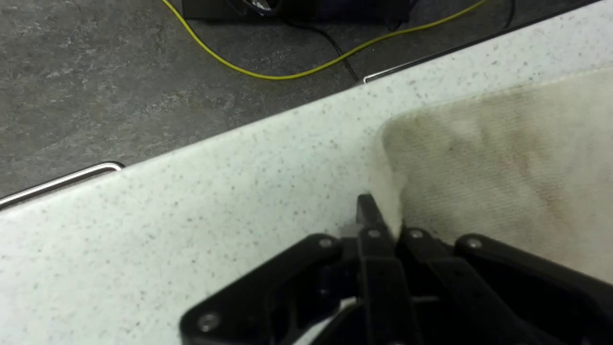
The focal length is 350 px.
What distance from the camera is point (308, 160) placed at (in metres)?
0.169

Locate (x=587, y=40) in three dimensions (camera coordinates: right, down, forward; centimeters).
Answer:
(14.3, -6.8, 18.0)

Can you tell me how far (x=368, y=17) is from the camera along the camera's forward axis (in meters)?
1.000

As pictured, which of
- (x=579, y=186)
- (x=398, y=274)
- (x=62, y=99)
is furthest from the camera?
(x=62, y=99)

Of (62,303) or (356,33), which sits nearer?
(62,303)

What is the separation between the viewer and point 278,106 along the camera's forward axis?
1.045m

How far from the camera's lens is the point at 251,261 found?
17.5 centimetres

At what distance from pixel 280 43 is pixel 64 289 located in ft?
3.165

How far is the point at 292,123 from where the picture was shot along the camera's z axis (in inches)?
6.51

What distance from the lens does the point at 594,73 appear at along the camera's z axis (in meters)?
0.181

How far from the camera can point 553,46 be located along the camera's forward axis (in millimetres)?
178

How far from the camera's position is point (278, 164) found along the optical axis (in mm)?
168

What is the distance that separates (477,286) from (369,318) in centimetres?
3.3

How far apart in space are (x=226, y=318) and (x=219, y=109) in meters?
1.001

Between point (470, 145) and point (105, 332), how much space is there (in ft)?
0.666

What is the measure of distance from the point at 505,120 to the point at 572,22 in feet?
0.198

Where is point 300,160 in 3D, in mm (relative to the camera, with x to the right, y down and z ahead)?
(-4, -6, 169)

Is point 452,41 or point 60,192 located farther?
point 452,41

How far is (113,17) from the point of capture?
3.237 feet

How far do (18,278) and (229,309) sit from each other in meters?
0.138

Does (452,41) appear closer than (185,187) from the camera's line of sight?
No

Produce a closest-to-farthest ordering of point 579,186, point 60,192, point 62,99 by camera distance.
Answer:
point 60,192, point 579,186, point 62,99

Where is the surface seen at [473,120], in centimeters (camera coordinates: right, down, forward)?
(8.3, -2.6, 17.6)
